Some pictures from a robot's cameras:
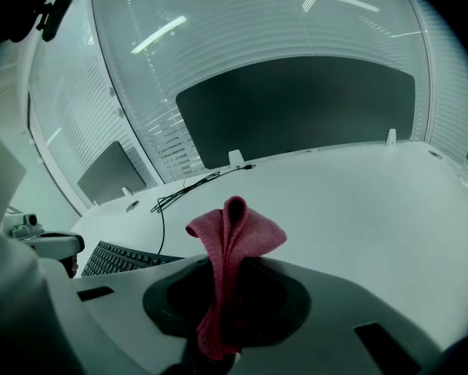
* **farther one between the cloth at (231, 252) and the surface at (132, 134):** the surface at (132, 134)
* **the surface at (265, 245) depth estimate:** 91 mm
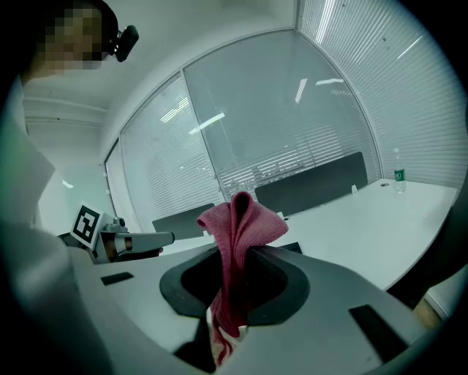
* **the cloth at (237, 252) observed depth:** 85 mm
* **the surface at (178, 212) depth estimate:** 924 mm
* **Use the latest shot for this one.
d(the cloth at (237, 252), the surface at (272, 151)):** 705 mm
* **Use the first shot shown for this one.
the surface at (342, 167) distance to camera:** 229 mm
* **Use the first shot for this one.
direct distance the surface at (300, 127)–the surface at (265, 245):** 323 mm
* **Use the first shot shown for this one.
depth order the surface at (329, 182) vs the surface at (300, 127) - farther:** the surface at (300, 127)
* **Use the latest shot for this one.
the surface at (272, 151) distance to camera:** 680 mm
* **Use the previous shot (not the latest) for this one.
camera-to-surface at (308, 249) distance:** 129 mm
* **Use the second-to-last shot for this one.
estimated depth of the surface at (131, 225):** 302 mm
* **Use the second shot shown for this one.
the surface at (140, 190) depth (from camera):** 1022 mm
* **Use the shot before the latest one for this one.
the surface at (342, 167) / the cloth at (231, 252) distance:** 301 mm
